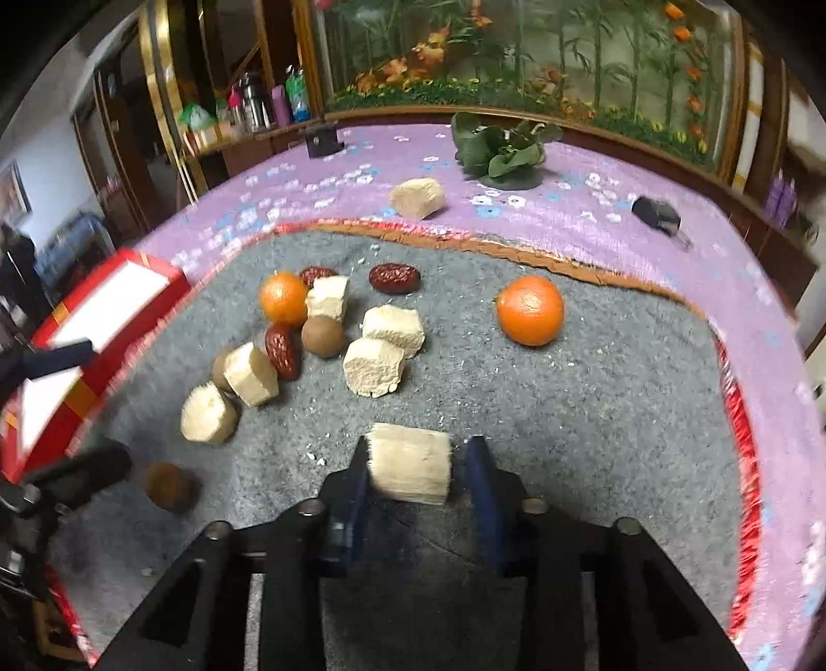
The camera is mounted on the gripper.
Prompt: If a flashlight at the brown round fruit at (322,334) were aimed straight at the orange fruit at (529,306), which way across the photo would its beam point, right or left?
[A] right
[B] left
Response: A

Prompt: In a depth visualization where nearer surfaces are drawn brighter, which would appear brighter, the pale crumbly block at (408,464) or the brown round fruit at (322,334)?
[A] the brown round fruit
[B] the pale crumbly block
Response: B

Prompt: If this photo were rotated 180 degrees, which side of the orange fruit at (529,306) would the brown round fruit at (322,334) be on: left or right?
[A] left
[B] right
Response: B

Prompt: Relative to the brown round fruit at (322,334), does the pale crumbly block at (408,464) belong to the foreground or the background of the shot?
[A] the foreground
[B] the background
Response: A

